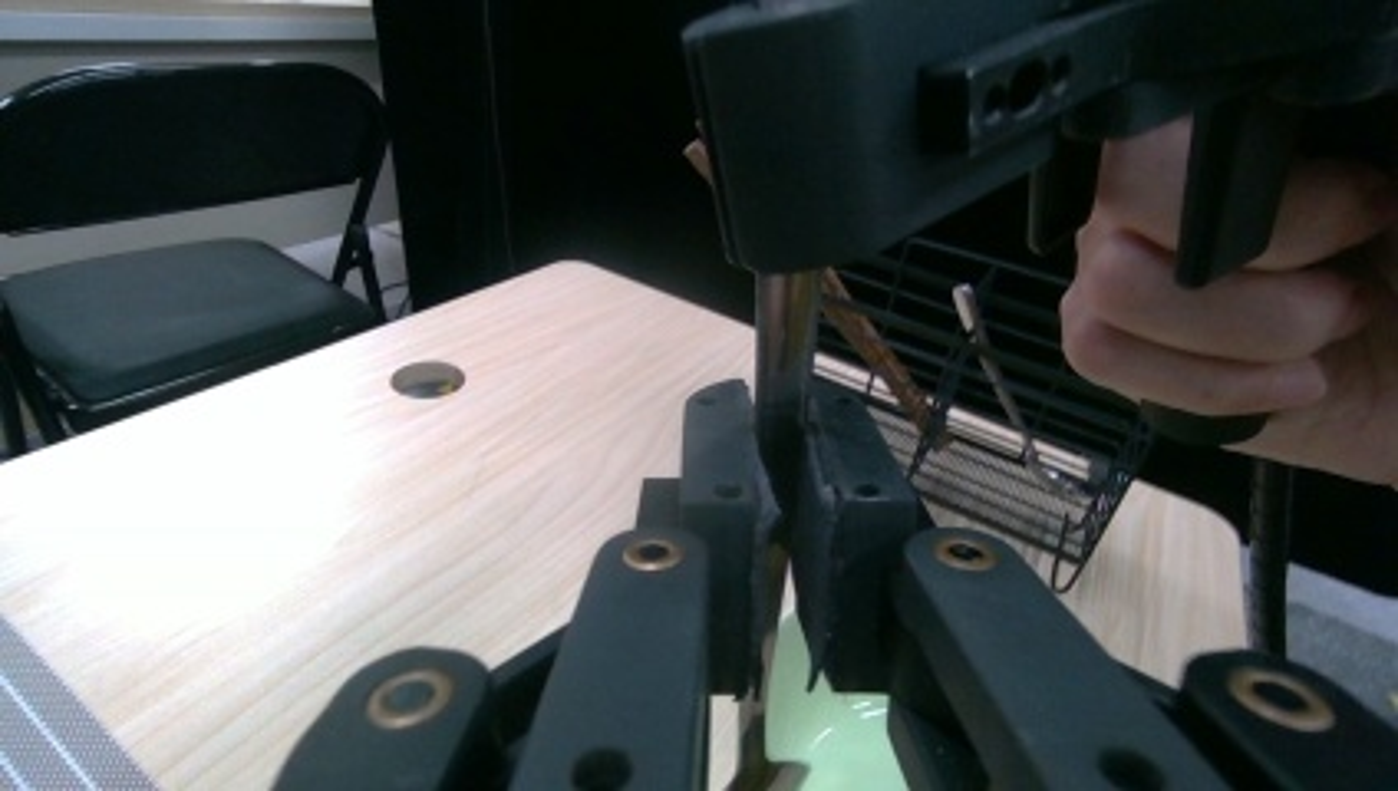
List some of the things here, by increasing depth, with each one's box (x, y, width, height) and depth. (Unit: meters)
1. green plate: [768, 616, 139, 175]; 0.267 m
2. black folding chair: [0, 63, 386, 379]; 0.864 m

